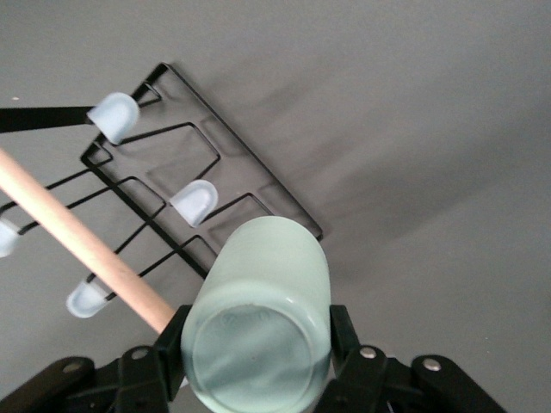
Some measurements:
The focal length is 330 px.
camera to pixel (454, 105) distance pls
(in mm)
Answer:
Maybe 309mm.
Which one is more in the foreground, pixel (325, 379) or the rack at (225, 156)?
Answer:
I'd say pixel (325, 379).
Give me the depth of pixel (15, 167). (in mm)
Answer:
Somewhere near 160mm.
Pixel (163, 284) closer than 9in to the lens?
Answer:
No.
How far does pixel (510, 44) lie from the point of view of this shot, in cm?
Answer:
Depth: 29.2cm.
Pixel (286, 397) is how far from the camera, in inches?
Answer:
Roughly 4.9in.
